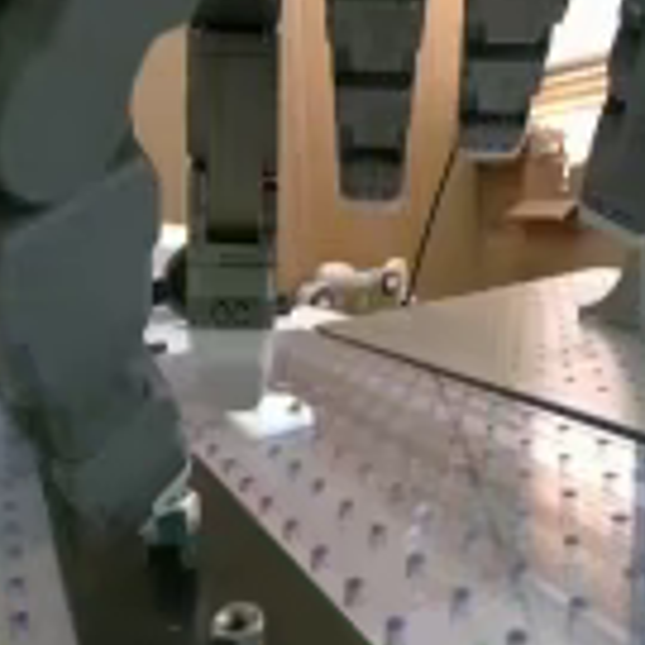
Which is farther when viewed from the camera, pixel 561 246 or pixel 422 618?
pixel 561 246

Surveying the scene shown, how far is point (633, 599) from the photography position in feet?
0.62

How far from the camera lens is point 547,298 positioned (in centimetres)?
64.6

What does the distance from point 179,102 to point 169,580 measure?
2.55m

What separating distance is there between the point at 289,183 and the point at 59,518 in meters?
2.71

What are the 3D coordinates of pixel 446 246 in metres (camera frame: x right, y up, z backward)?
(0.643, 0.294, -3.394)

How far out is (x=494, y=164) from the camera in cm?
342.4

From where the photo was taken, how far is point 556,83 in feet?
11.07

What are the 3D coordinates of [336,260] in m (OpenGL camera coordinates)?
(0.068, 0.213, -3.064)

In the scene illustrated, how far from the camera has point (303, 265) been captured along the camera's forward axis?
2974mm

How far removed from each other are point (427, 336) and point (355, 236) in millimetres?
2596

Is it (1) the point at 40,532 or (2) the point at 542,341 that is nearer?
(1) the point at 40,532

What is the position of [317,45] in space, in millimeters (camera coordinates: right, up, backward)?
(-19, 917, -2951)

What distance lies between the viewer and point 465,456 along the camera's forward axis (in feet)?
0.99

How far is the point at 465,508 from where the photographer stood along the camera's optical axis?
0.25m

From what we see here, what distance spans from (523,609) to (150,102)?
2.58 m

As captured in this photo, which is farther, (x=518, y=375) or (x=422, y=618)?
(x=518, y=375)

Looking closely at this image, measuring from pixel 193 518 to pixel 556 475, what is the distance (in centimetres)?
15.1

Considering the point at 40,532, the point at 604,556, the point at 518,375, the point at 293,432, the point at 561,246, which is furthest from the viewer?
the point at 561,246

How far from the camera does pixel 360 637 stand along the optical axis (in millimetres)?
172

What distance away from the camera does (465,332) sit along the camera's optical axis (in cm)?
54.2

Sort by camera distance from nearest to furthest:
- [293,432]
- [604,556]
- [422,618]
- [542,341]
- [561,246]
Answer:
[422,618], [604,556], [293,432], [542,341], [561,246]

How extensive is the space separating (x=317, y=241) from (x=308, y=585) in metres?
2.83
